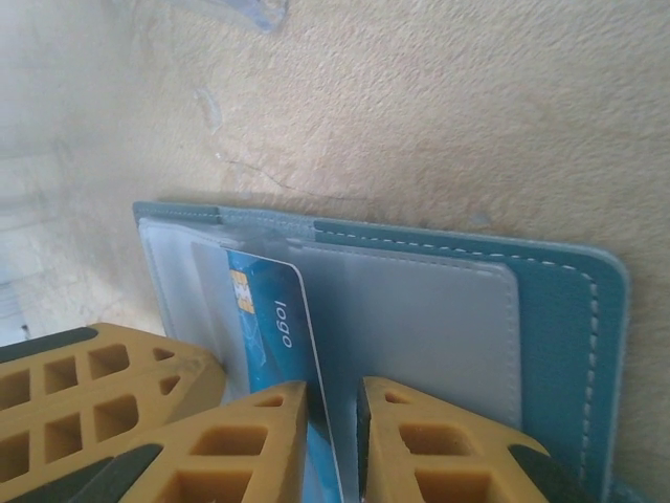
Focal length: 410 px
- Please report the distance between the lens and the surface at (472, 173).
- ~7.0 centimeters.
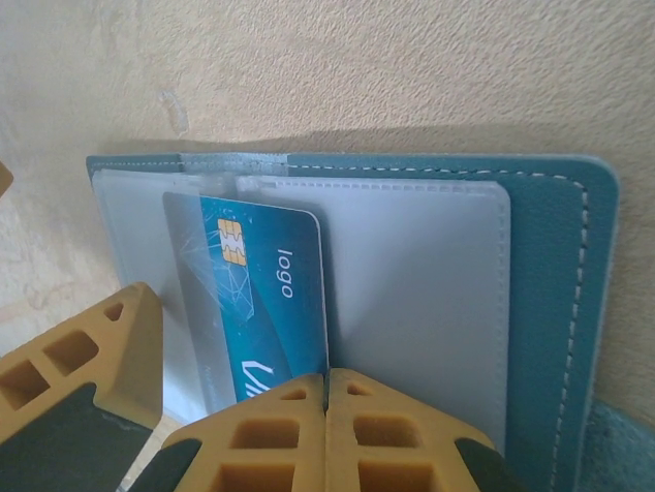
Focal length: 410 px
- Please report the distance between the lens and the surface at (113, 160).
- ~14.1 centimeters.
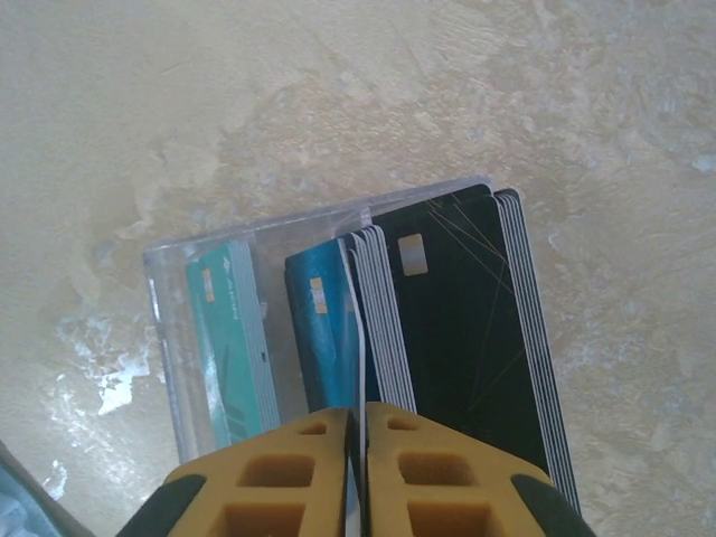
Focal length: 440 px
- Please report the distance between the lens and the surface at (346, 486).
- ~6.8 centimeters.
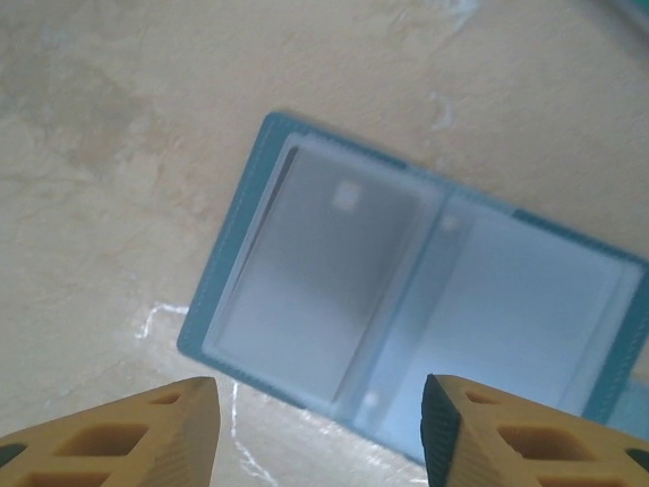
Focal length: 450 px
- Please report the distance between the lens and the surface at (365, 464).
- ~17.8 centimeters.
